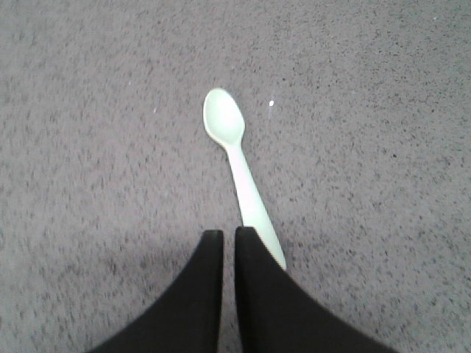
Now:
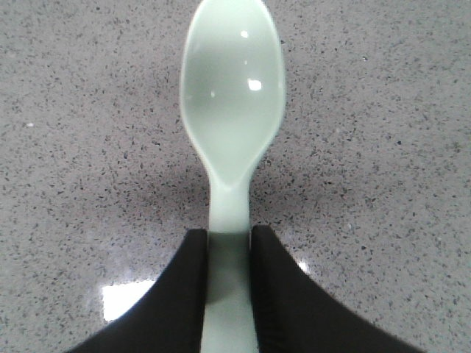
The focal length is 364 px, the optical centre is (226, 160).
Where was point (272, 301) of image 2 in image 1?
on the gripper
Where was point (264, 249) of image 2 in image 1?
on the gripper
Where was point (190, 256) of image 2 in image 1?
on the gripper
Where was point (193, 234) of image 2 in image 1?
on the gripper
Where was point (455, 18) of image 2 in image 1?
[423, 72]
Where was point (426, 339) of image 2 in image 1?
out of view
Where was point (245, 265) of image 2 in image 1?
on the gripper
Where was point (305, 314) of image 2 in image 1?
on the gripper
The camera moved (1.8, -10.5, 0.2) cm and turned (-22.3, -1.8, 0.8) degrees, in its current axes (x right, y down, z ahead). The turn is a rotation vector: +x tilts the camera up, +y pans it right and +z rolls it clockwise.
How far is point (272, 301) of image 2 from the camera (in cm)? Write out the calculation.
In image 1: it moves with the camera, so can't triangulate
Depth by eye ≈ 8.1 cm
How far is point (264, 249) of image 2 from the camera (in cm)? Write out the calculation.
In image 1: it moves with the camera, so can't triangulate
Depth by eye ≈ 10.0 cm
